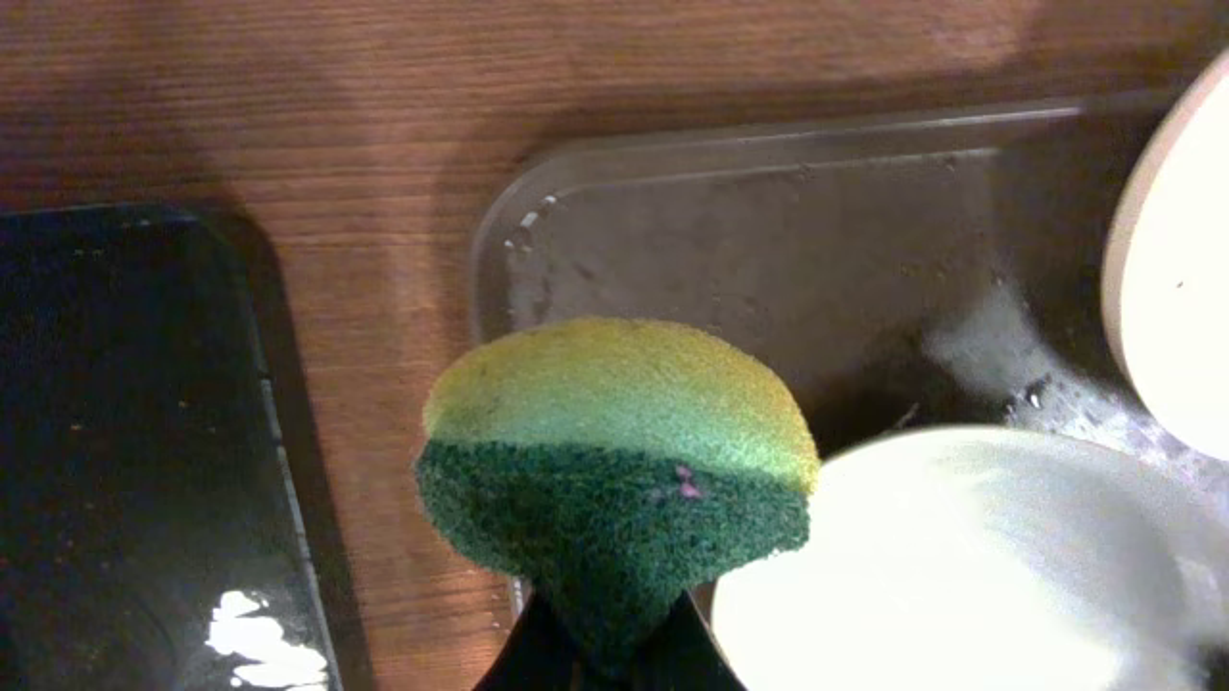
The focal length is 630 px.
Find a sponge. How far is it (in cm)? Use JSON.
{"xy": [621, 461], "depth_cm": 7.3}
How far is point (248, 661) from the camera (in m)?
0.265
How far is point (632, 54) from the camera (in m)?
0.215
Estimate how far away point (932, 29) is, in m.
0.219
